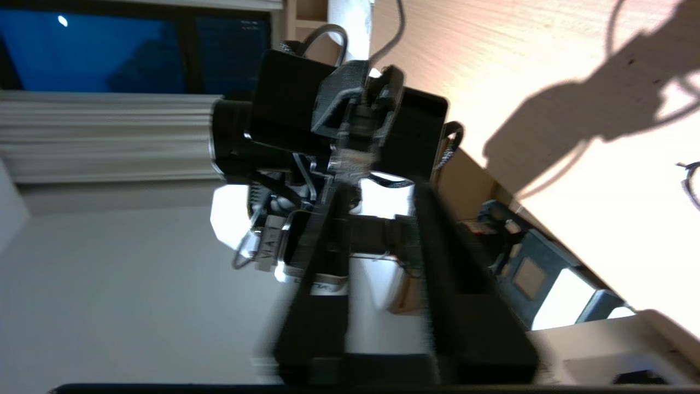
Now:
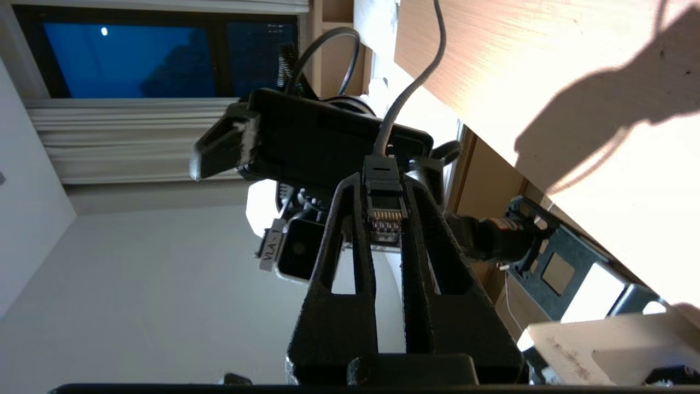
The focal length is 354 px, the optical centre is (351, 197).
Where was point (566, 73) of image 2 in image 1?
[538, 77]
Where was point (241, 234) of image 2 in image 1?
[208, 237]
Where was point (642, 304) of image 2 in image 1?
[609, 309]
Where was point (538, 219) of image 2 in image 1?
[510, 223]
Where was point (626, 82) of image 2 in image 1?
[596, 89]
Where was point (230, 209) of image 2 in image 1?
[196, 212]
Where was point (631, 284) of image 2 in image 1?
[599, 289]
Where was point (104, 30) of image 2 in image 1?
[62, 20]
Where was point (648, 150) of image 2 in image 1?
[617, 156]
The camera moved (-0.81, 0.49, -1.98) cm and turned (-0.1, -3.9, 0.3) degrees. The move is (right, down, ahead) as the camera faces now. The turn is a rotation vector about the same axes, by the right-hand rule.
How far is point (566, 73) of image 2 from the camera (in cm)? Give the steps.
Match in image 1: (538, 77)
Lens distortion: small
Without the rotation = (538, 77) rotated by (0.1, 3.9, -0.3) degrees = (569, 70)
Disparity in x = 569 − 566 = 3 px, too small to triangulate
Estimated depth ≈ 48.2 cm
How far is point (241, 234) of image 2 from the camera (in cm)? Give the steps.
Match in image 1: (208, 237)
Lens distortion: small
Without the rotation = (208, 237) rotated by (0.1, 3.9, -0.3) degrees = (236, 236)
Disparity in x = 236 − 241 = -5 px, too small to triangulate
Estimated depth ≈ 232.9 cm
